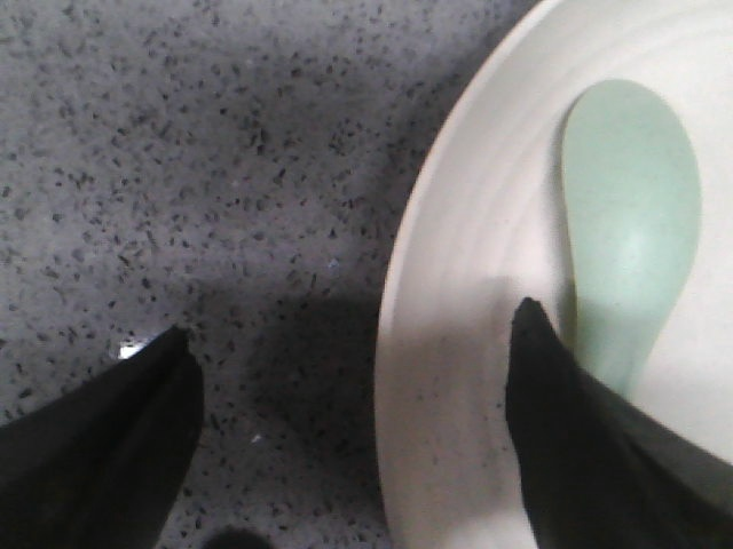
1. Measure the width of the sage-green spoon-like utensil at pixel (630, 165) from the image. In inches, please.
1.2in or so.
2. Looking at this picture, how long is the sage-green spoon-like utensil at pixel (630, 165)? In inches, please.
About 2.8in, I think.
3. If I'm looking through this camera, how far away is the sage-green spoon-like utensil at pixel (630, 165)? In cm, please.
The depth is 13.6cm.
